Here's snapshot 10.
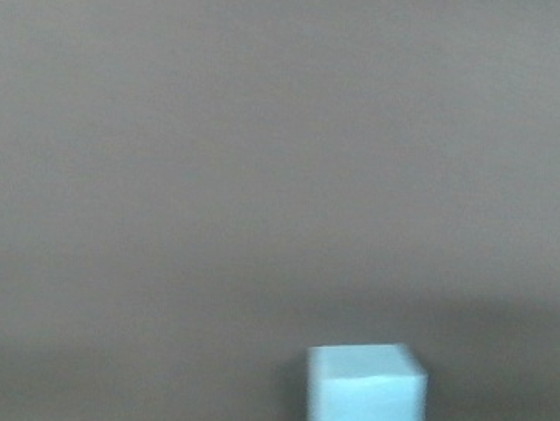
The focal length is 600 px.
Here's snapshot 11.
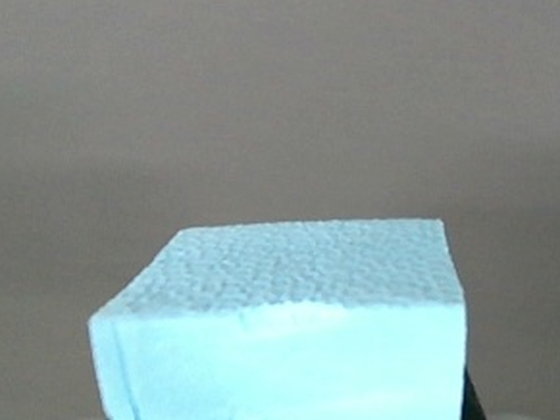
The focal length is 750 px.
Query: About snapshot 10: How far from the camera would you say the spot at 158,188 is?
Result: Roughly 391 mm from the viewpoint.
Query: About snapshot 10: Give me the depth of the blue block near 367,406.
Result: Roughly 354 mm.
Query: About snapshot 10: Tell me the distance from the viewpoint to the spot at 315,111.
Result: Close to 391 mm.
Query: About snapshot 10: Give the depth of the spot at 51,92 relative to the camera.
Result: Around 380 mm.
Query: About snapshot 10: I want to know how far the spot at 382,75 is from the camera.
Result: Roughly 391 mm from the viewpoint.
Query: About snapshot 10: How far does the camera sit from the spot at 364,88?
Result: It's 392 mm away.
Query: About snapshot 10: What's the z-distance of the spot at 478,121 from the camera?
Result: Roughly 399 mm.
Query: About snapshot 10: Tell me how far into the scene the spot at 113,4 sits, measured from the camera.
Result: 376 mm from the camera.
